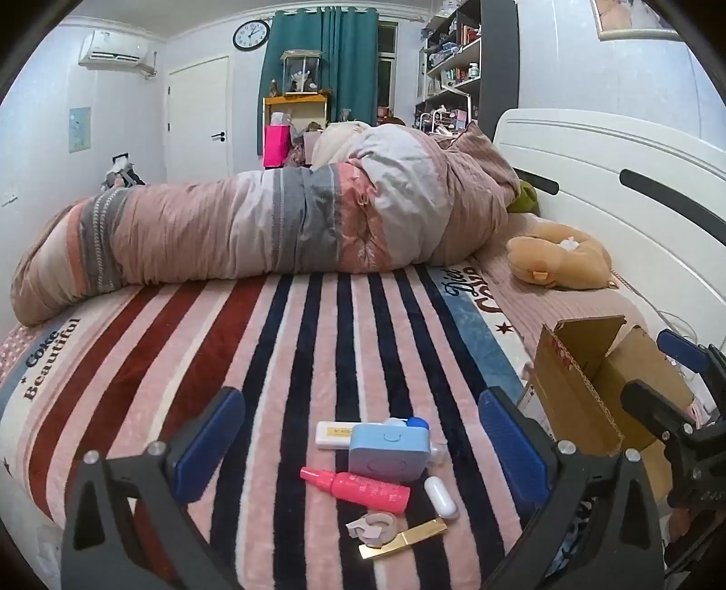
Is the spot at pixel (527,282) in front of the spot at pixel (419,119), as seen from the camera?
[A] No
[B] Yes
[B]
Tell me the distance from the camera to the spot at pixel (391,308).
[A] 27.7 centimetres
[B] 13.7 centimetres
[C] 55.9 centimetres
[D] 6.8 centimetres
[C]
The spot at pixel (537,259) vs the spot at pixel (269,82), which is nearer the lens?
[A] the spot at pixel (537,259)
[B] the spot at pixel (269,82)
[A]
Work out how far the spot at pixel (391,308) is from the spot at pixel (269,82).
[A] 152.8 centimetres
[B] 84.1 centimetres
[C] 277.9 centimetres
[C]
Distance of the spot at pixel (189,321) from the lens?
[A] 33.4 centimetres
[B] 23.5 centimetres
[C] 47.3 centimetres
[C]
